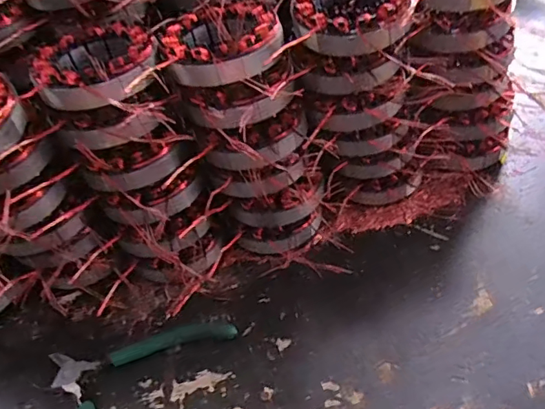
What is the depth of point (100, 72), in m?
0.341
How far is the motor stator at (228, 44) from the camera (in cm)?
36.4
